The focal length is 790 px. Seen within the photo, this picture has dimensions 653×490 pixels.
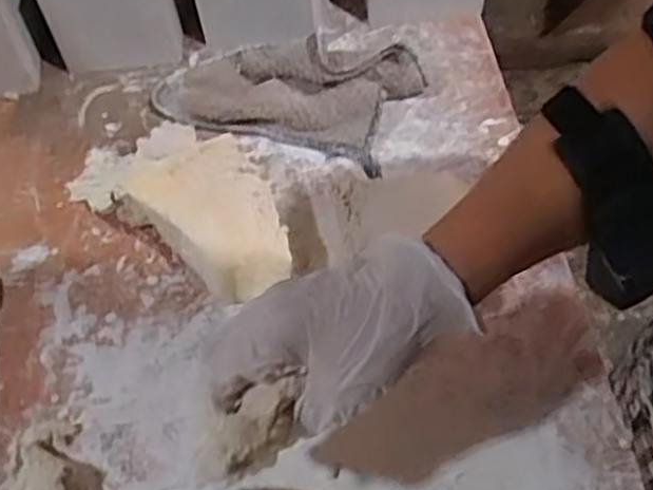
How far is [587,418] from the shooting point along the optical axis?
52.2 centimetres

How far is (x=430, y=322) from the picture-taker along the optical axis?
1.212 feet

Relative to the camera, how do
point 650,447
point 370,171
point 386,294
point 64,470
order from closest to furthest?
point 386,294 → point 650,447 → point 64,470 → point 370,171

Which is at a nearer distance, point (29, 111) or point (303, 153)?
point (303, 153)

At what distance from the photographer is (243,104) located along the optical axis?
0.683m

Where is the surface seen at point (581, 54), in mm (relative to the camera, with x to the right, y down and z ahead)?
(528, -393, 1664)

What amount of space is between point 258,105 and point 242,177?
0.103 m

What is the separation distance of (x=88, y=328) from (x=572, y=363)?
0.355 meters

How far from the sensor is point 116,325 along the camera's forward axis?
1.943 ft

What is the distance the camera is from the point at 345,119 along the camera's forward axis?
67.0cm

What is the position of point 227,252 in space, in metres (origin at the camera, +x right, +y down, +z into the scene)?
(-0.071, 0.006, 0.563)

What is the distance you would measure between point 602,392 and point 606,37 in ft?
4.351

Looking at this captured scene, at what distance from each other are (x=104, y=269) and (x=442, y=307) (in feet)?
1.130

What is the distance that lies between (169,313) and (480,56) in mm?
374

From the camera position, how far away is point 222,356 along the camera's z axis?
36.7 centimetres

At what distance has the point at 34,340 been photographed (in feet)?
1.922

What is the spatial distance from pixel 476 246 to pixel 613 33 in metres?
1.465

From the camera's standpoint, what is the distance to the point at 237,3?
2.343 feet

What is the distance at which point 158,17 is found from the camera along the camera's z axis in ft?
2.586

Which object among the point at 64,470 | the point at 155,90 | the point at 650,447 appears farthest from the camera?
the point at 155,90

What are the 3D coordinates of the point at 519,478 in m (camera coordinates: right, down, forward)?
(0.124, 0.150, 0.501)

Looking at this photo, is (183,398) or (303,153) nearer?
(183,398)

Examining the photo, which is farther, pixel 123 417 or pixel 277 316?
pixel 123 417
